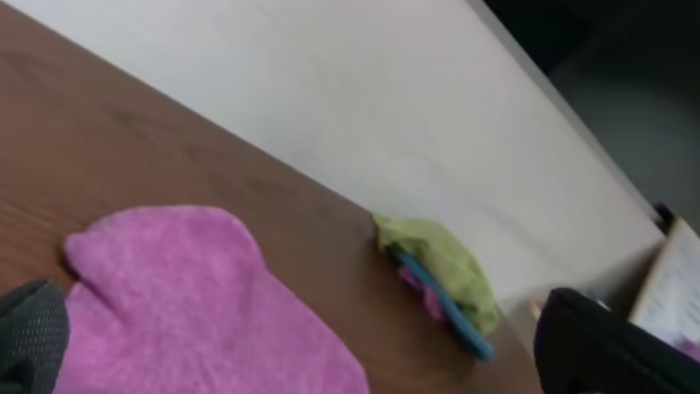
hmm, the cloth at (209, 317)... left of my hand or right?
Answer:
Left.
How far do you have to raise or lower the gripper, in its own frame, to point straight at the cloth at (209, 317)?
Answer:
Down: 23.8cm.
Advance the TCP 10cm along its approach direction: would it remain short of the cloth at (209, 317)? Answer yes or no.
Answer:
Yes.
